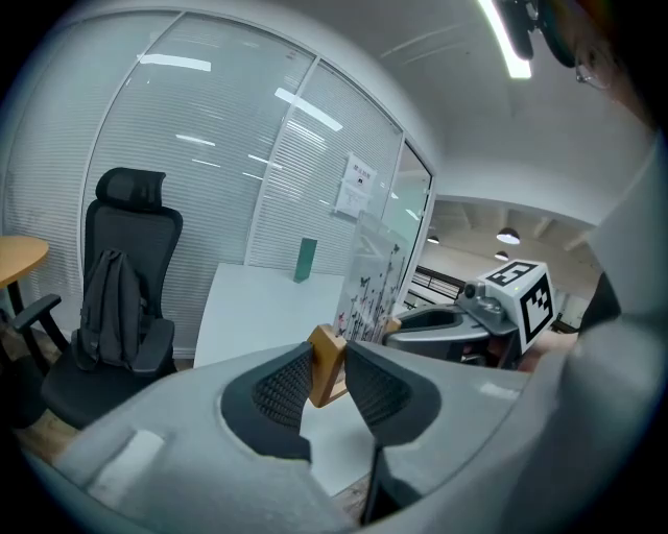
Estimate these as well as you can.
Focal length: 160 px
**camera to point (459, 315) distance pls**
0.154 m.

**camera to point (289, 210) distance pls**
0.968 m.

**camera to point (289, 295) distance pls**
0.692 m.

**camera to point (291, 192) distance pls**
0.942 m.

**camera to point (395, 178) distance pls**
1.418 m.

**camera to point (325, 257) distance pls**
1.220 m.

